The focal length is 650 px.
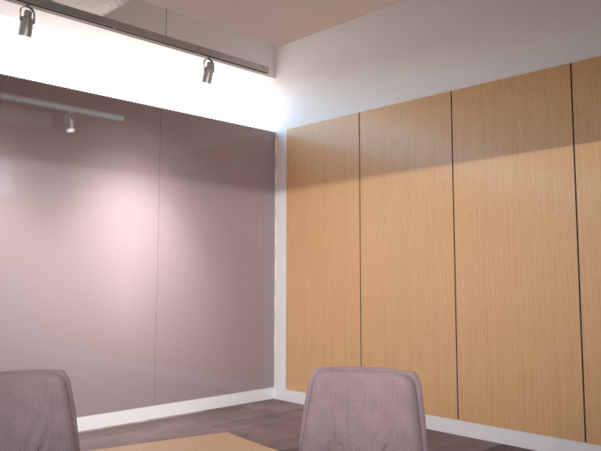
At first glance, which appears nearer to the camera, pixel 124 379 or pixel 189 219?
pixel 124 379

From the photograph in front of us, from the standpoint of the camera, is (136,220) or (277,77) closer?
(136,220)

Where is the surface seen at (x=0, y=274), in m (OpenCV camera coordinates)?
(-2.46, 0.40, 5.35)

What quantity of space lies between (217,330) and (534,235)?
3332 mm

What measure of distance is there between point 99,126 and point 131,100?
74cm

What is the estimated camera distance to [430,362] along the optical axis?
5930 millimetres

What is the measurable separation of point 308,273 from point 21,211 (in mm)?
2990

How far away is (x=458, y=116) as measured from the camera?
19.3 ft

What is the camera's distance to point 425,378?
5.96 meters

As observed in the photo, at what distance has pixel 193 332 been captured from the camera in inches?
262

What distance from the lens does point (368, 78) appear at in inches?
262

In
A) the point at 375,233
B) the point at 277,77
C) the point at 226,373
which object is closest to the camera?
the point at 375,233

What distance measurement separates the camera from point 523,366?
531cm

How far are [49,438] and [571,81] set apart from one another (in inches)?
177

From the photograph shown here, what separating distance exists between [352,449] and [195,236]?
169 inches

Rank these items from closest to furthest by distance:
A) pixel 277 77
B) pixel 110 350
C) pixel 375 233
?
pixel 110 350 → pixel 375 233 → pixel 277 77

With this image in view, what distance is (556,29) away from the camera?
5274mm

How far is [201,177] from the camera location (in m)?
6.83

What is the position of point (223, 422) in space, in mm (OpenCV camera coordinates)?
(-721, 1841, 6143)

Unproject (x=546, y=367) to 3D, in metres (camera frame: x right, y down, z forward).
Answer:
(1.93, 1.12, 5.17)

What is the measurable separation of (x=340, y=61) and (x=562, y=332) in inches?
139

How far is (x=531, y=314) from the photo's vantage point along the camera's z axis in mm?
5284

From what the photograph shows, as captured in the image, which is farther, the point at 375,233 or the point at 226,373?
the point at 226,373
